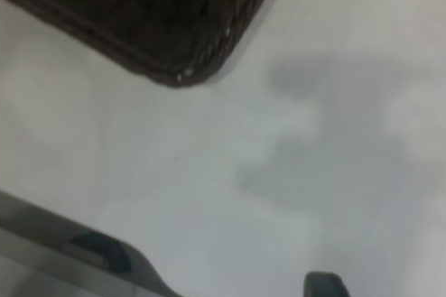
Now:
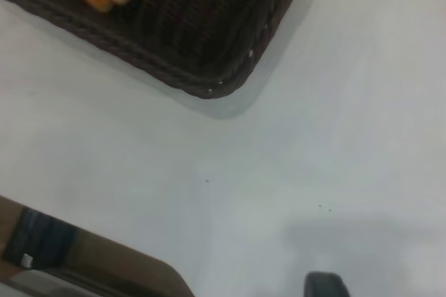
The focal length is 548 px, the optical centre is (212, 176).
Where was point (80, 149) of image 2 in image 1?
[30, 114]
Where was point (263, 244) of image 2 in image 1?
[237, 228]
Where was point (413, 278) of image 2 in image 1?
[396, 269]
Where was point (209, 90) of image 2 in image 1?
[178, 77]
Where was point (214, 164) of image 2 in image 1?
[185, 138]
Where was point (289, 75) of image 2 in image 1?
[276, 35]
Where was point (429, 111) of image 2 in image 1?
[434, 86]
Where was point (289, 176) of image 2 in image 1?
[269, 155]
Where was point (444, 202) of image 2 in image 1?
[439, 190]
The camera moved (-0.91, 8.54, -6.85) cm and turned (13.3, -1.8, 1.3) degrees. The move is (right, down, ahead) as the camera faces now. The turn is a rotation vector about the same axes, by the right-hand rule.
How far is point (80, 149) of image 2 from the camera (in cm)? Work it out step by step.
Same point in image 1: (30, 114)
Lens distortion: small
With the camera's turn undone = (30, 114) rotated by (-13.3, 1.8, -1.3) degrees = (49, 246)
Parallax in y = 246 − 149 = 97 px
Pixels from centre = 246 − 176 = 70 px
Depth = (focal length × move down − pixels from centre × move ahead) / parallax = (548 × 8.54 − 70 × (-6.85)) / 97 = (4679.92 − (-479.5)) / 97 = 5159.42 / 97 = 53.2 cm
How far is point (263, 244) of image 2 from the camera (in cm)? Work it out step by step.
Same point in image 1: (237, 228)
Lens distortion: small
With the camera's turn undone = (237, 228) rotated by (-13.3, 1.8, -1.3) degrees = (259, 361)
Parallax in y = 361 − 244 = 117 px
Pixels from centre = 361 − 176 = 185 px
Depth = (focal length × move down − pixels from centre × move ahead) / parallax = (548 × 8.54 − 185 × (-6.85)) / 117 = (4679.92 − (-1267.25)) / 117 = 5947.17 / 117 = 50.8 cm
